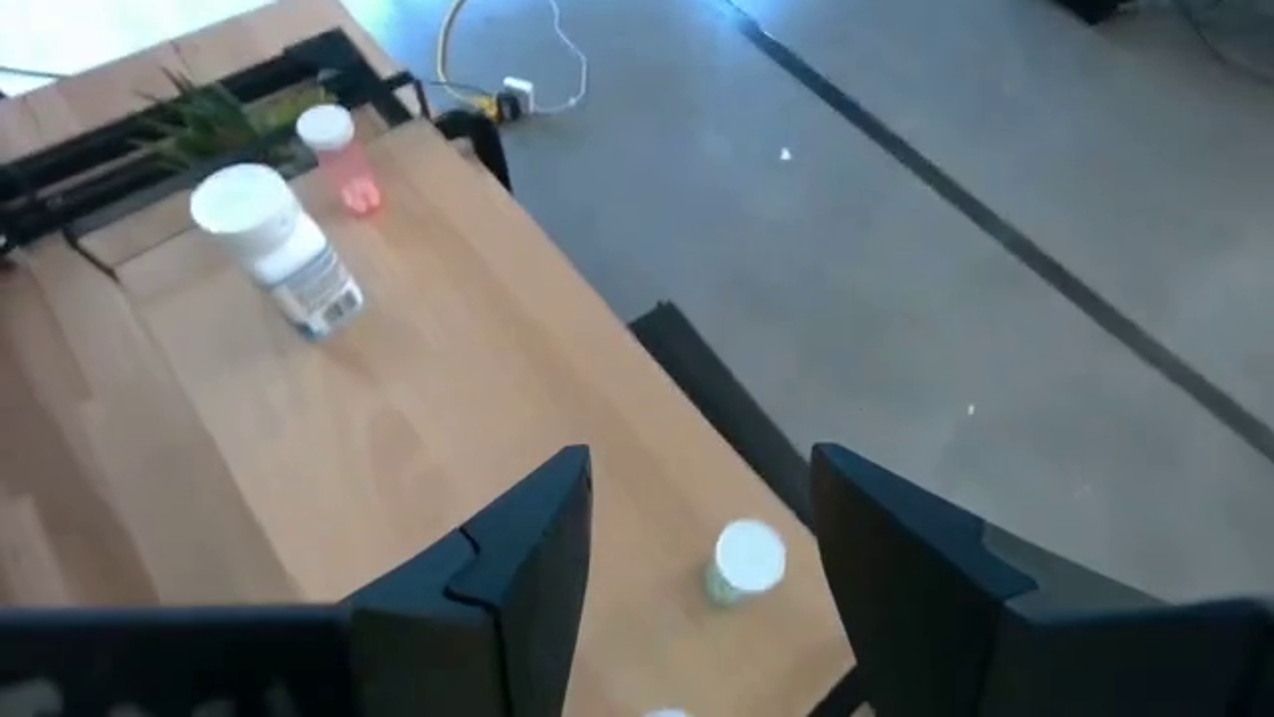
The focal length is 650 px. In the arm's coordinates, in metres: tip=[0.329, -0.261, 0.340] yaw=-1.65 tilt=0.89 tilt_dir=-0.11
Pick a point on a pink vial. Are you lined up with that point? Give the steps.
Pink vial: pixel (325, 126)
Going straight down, the gripper lands at: (657, 632)
Gap right in the image ≈ -0.174 m
Gap up in the image ≈ 0.227 m
Image right, in the arm's axes = (cos(yaw), sin(yaw)) = (cos(-1.65), sin(-1.65)) = (-0.079, -0.997)
Image up, in the arm's axes = (-sin(yaw), cos(yaw)) = (0.997, -0.079)
Move = gap right × image right + gap up × image up = -0.174 × (-0.079, -0.997) + 0.227 × (0.997, -0.079) = (0.240, 0.156) m
Goal = tip + move = (0.329, -0.261) + (0.240, 0.156) = (0.569, -0.105) m
Distance to move = √(0.240² + 0.156²) = 0.286 m
Lined up (within 0.02 m)? 0.286 ≥ 0.02, so no
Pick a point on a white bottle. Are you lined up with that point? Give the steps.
White bottle: pixel (245, 208)
Going straight down, the gripper lands at: (657, 632)
Gap right in the image ≈ -0.181 m
Gap up in the image ≈ 0.154 m
Image right, in the arm's axes = (cos(yaw), sin(yaw)) = (cos(-1.65), sin(-1.65)) = (-0.079, -0.997)
Image up, in the arm's axes = (-sin(yaw), cos(yaw)) = (0.997, -0.079)
Move = gap right × image right + gap up × image up = -0.181 × (-0.079, -0.997) + 0.154 × (0.997, -0.079) = (0.168, 0.168) m
Goal = tip + move = (0.329, -0.261) + (0.168, 0.168) = (0.497, -0.093) m
Distance to move = √(0.168² + 0.168²) = 0.238 m
Lined up (within 0.02 m)? 0.238 ≥ 0.02, so no
